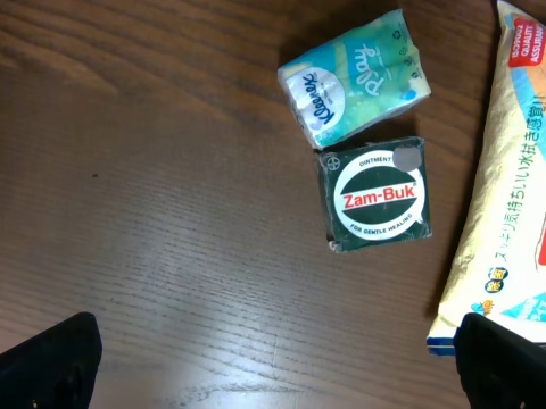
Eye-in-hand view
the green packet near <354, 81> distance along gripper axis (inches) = 5.6
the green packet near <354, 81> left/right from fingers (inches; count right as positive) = 1.7
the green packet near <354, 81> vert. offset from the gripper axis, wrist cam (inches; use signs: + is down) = -1.7
